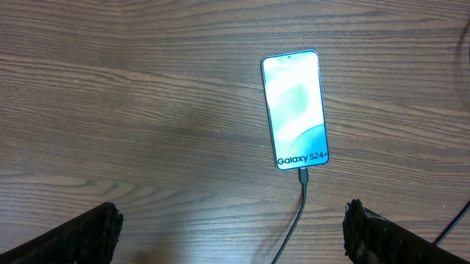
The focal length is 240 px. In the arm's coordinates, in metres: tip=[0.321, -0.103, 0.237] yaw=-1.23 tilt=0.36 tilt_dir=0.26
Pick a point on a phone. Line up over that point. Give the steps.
Phone: at (291, 69)
Spot straight below the gripper: (229, 139)
Offset right in the image ~ 0.081 m
Offset up in the image ~ 0.097 m
Image right, in the arm's axes = (cos(yaw), sin(yaw)) = (cos(-1.23), sin(-1.23)) = (0.334, -0.942)
Image up, in the arm's axes = (-sin(yaw), cos(yaw)) = (0.942, 0.334)
Move = offset right * image right + offset up * image up = 0.081 * (0.334, -0.942) + 0.097 * (0.942, 0.334) = (0.118, -0.044) m
Target = tip + move = (0.321, -0.103) + (0.118, -0.044) = (0.439, -0.147) m
Distance to move = sqrt(0.118**2 + (-0.044)**2) = 0.126 m
Lined up before moving (within 0.02 m)? 0.126 >= 0.02, so no
